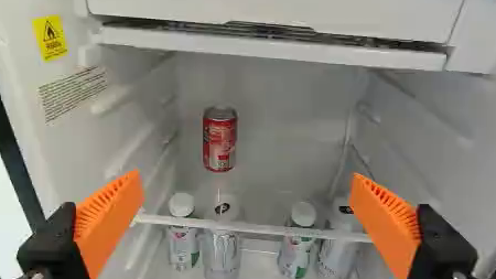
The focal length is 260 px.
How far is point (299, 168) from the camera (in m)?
0.62
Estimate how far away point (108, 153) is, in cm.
31.5
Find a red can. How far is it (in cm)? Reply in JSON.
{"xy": [219, 138], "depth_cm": 42.8}
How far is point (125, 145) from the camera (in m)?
0.35
